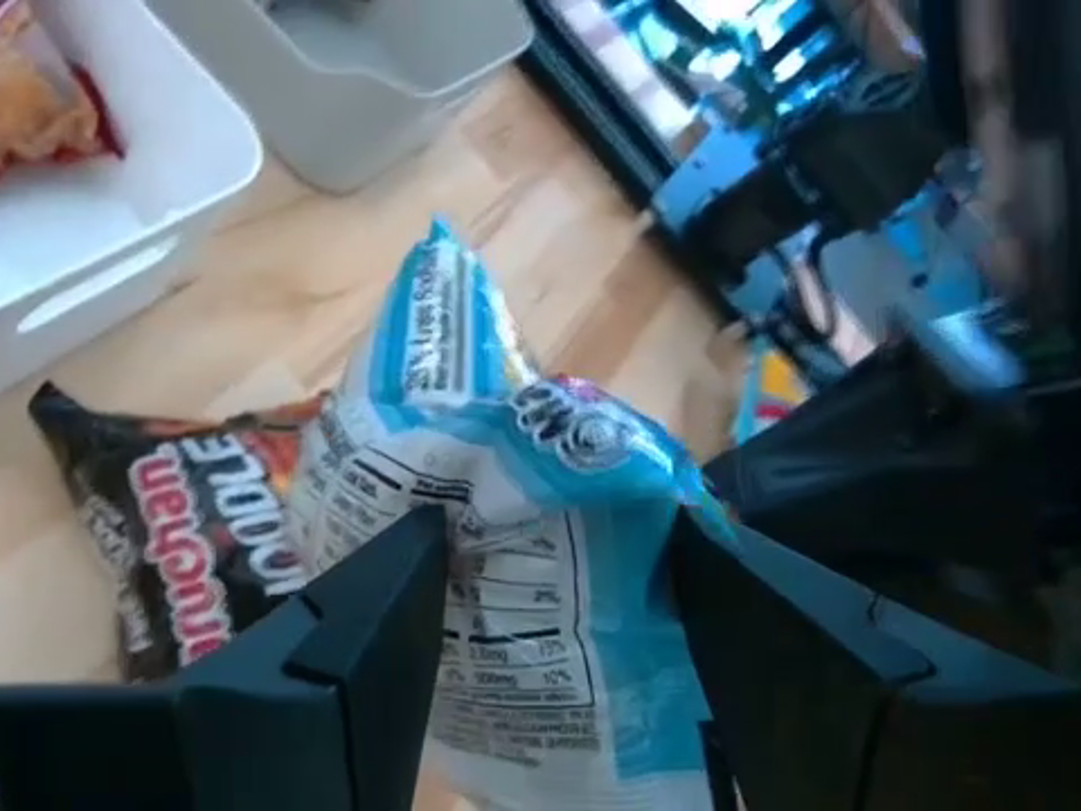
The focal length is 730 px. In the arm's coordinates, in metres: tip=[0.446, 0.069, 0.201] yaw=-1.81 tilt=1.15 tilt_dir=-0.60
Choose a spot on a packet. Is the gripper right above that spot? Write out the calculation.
Packet: pixel (568, 708)
Going straight down, the gripper lands at: (560, 541)
Gap right in the image ≈ 0.009 m
Gap up in the image ≈ -0.020 m
Image right, in the arm's axes = (cos(yaw), sin(yaw)) = (cos(-1.81), sin(-1.81)) = (-0.237, -0.972)
Image up, in the arm's axes = (-sin(yaw), cos(yaw)) = (0.972, -0.237)
Move = gap right · image right + gap up · image up = 0.009 · (-0.237, -0.972) + (-0.020) · (0.972, -0.237) = (-0.022, -0.004) m
New position = tip + move = (0.446, 0.069) + (-0.022, -0.004) = (0.424, 0.065) m
Distance to move = √((-0.022)² + (-0.004)²) = 0.022 m
Lined up (within 0.02 m)? 0.022 ≥ 0.02, so no
